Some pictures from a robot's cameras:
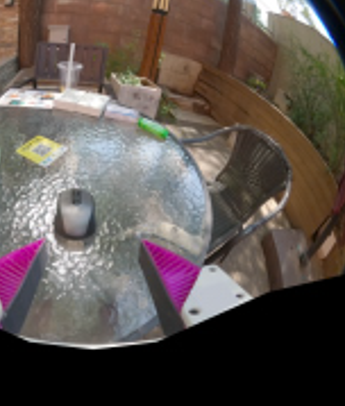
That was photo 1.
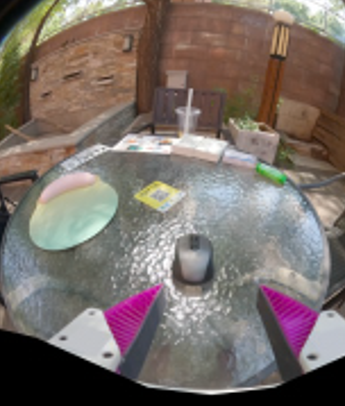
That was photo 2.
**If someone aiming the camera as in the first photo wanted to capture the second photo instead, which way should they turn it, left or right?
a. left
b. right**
a

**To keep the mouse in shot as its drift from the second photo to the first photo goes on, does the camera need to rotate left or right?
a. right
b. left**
b

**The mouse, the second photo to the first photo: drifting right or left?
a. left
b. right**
a

